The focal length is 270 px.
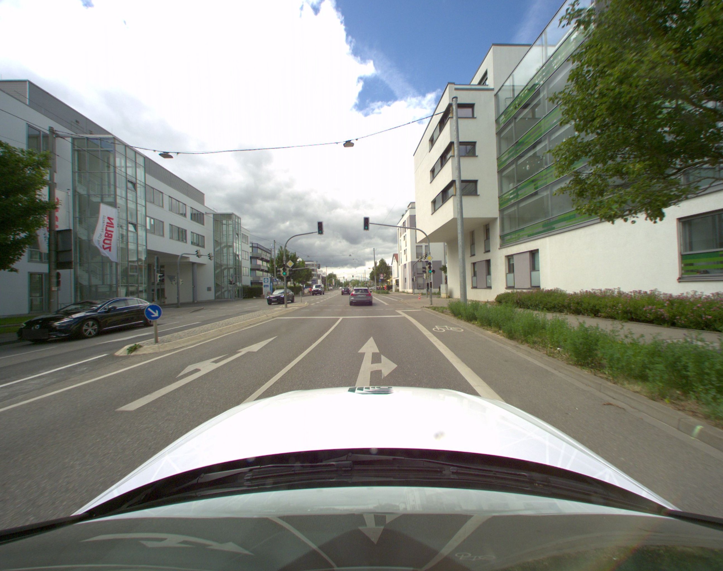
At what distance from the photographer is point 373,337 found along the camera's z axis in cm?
822

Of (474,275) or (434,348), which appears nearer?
(434,348)

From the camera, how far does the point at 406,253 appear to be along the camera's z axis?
54.6 m

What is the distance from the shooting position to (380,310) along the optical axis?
58.5 ft

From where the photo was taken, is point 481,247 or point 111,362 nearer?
point 111,362

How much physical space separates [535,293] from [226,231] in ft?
152

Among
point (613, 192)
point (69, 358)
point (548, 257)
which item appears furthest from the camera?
point (548, 257)

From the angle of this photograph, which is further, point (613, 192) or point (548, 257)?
point (548, 257)

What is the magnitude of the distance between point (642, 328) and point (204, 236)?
50.7m

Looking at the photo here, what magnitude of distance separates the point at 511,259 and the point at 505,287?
6.62 feet

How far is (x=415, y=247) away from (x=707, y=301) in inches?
1714

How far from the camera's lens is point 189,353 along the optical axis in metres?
6.74

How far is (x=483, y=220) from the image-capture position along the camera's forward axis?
21.0 meters

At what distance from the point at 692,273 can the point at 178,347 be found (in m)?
15.8

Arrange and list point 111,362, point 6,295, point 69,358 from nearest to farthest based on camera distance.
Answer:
point 111,362 < point 69,358 < point 6,295

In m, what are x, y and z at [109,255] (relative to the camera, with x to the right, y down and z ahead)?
(-19.07, -2.07, 20.08)

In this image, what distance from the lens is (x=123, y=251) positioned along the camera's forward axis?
78.4 ft

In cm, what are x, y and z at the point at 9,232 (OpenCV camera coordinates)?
(-1459, -209, 1105)

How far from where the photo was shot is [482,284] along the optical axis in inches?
905

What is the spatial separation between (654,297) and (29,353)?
19439 millimetres

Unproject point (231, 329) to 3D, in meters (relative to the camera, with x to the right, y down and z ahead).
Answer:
(-4.95, 1.67, 9.93)

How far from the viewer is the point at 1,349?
933 cm

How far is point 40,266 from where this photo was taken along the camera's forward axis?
807 inches
